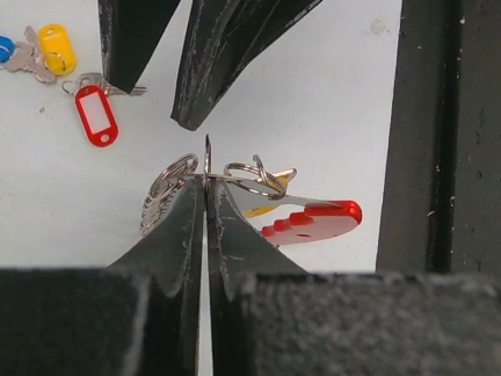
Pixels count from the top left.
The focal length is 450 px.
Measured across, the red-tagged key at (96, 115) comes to 21 mm.
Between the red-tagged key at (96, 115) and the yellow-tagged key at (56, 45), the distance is 68 mm.
